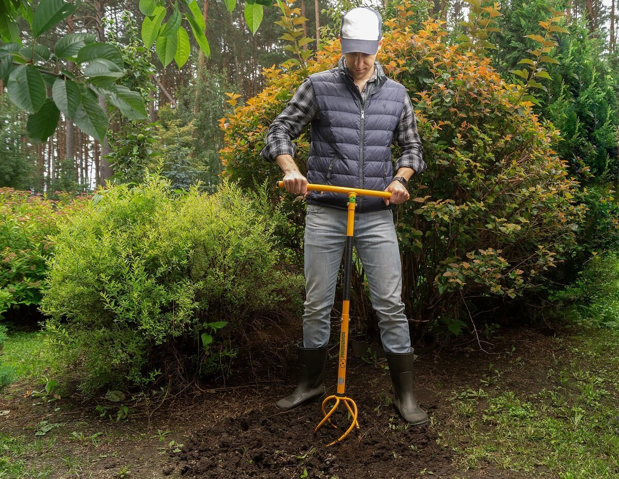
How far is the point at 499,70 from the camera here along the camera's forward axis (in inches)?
222

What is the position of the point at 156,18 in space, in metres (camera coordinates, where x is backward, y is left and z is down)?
(-1.90, 0.58, -0.84)

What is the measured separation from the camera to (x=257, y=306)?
3.56m

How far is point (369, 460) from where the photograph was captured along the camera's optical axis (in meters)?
2.54

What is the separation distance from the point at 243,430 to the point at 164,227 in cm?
136

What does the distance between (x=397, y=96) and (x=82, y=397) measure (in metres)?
2.84

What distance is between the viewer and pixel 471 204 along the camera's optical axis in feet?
10.9

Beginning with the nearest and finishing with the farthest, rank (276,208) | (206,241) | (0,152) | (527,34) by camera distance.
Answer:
(206,241) → (276,208) → (527,34) → (0,152)

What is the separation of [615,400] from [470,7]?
3196 millimetres

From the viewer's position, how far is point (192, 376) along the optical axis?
3.51 m

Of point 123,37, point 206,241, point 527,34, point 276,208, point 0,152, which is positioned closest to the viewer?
point 206,241

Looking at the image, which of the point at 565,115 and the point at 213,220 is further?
the point at 565,115

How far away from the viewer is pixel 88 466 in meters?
2.57

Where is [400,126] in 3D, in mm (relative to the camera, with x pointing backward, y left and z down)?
(-3115, -570, -708)

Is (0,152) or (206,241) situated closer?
(206,241)

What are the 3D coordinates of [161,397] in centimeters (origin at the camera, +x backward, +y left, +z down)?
(-330, 98, 105)

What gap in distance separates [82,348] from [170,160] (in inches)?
490

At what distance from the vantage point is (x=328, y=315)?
3066 millimetres

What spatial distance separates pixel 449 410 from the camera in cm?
316

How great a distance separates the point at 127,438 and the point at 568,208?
3551 millimetres

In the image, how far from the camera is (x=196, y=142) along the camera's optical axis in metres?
18.1

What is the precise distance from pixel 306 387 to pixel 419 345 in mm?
1351

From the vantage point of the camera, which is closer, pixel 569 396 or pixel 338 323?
pixel 569 396
